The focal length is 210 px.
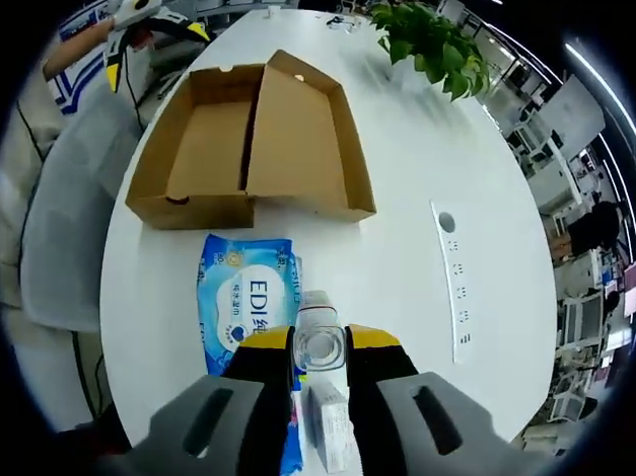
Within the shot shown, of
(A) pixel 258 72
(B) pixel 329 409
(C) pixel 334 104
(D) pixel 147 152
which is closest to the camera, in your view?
(B) pixel 329 409

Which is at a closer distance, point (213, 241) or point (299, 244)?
point (213, 241)

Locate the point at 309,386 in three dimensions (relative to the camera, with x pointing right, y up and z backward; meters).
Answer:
(-0.010, -0.187, -0.221)

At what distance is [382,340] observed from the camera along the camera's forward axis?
0.282 feet

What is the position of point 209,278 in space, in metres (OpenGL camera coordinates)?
(-0.120, -0.045, -0.213)

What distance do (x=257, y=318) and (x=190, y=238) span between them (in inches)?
5.86

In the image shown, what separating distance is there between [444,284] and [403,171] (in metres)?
0.212

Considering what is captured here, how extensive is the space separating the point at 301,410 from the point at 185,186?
358 mm

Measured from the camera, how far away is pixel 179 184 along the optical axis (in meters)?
0.275

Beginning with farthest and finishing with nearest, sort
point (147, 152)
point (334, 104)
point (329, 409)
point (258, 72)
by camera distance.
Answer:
point (334, 104) → point (258, 72) → point (147, 152) → point (329, 409)

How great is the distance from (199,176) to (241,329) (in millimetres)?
235

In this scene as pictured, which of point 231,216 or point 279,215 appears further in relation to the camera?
point 279,215

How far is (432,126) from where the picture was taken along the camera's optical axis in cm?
44.2

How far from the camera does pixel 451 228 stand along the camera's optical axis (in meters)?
0.337

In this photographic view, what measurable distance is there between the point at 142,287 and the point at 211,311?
134mm

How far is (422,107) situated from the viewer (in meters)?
0.466

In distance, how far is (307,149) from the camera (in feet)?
0.924

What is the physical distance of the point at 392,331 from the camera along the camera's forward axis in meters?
0.261

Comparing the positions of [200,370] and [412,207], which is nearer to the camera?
[200,370]

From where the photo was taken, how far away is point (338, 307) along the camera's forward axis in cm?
26.2

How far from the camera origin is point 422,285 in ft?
0.953

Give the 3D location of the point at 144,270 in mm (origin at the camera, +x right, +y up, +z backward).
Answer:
(-247, -49, -228)

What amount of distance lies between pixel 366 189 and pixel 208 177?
0.236 m
